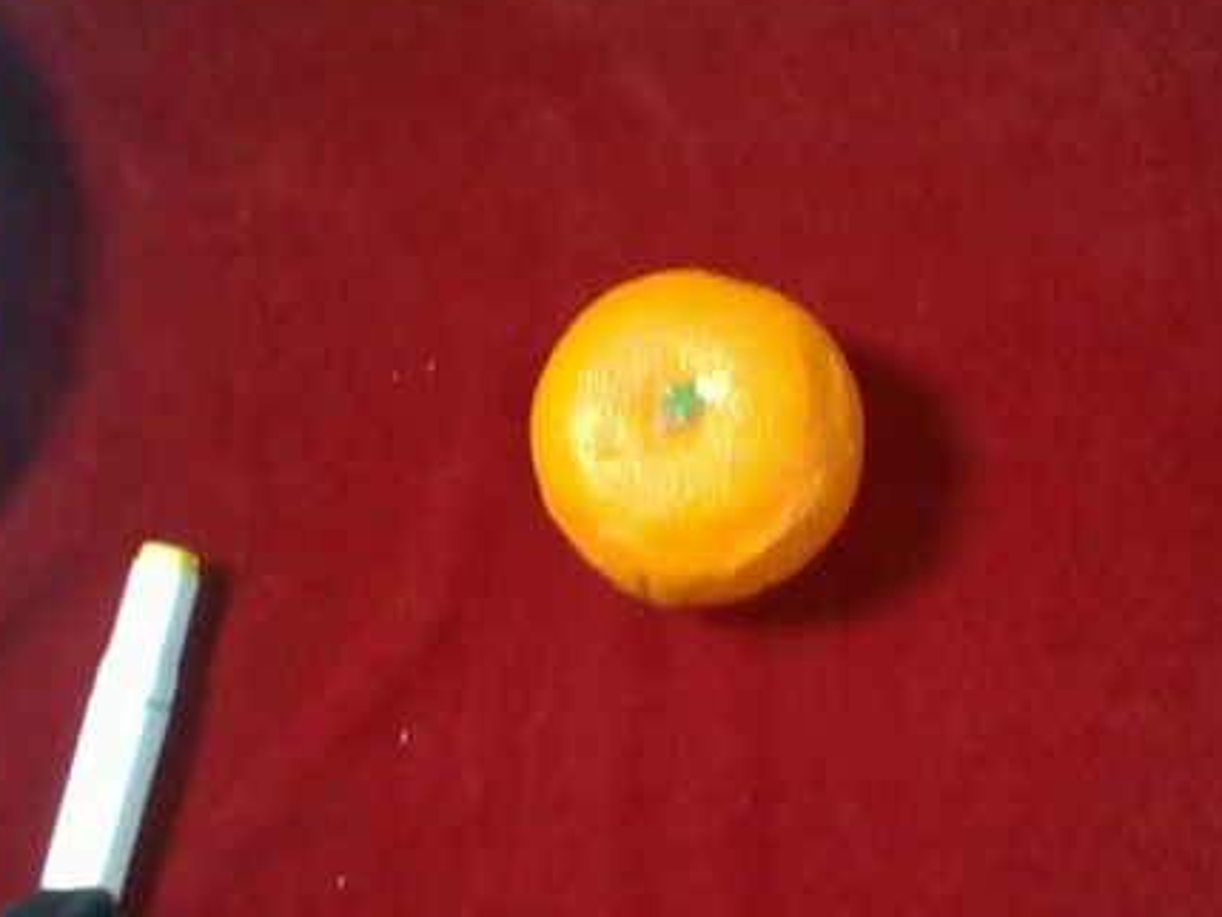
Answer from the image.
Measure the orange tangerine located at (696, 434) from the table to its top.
About 5.4 centimeters
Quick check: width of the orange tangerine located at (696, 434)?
About 7.2 centimeters
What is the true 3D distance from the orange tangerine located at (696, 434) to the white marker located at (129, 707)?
About 15.5 centimeters
